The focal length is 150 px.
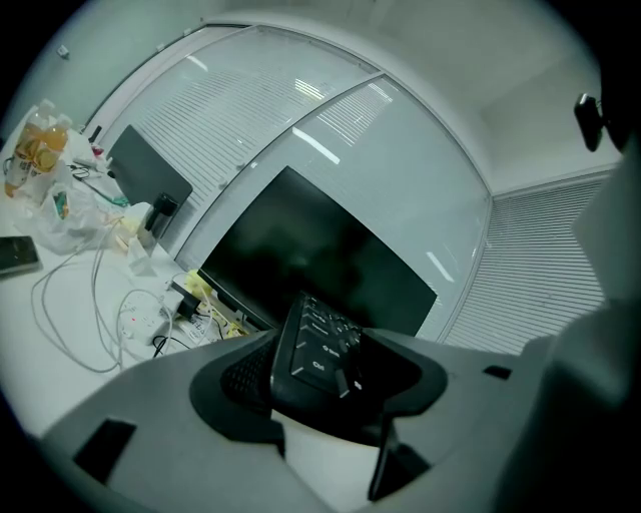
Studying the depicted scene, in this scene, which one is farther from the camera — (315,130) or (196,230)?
(315,130)

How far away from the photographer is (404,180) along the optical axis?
62.6 cm

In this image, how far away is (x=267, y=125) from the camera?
497 millimetres

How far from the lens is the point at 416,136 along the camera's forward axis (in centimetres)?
65.2

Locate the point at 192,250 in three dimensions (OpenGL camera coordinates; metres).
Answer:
(-0.463, 0.019, -0.457)

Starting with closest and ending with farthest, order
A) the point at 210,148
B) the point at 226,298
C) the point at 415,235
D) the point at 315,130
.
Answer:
the point at 226,298 < the point at 210,148 < the point at 315,130 < the point at 415,235

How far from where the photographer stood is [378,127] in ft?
1.99

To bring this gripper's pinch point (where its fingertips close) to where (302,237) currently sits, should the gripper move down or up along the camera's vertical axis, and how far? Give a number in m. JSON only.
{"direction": "up", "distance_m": 0.098}

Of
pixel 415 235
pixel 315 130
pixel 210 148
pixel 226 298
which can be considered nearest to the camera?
pixel 226 298

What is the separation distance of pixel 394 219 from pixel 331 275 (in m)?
0.43

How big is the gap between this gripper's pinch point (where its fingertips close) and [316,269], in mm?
256

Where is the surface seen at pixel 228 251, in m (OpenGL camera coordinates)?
(-0.219, 0.010, -0.332)

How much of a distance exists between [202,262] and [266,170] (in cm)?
41.2

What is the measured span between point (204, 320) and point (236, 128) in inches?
28.13

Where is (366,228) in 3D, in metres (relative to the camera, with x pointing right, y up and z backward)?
(0.124, 0.074, -0.395)

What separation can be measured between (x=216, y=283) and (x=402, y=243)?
69.0 cm

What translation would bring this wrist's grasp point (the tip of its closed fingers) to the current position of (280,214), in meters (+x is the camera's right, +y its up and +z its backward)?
(-0.104, 0.155, -0.248)

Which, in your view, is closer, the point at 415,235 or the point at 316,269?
the point at 316,269

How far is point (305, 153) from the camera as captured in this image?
0.54 metres

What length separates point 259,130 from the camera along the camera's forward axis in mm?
492

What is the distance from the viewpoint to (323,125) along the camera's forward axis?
0.56 m

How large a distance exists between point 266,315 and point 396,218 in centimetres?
61.8

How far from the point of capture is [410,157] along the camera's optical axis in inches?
25.09

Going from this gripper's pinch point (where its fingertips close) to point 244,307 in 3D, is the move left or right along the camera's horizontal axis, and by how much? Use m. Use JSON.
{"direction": "left", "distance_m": 0.187}

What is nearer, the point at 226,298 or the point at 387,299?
the point at 226,298

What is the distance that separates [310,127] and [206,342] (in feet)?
2.72

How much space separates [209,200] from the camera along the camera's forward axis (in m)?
0.46
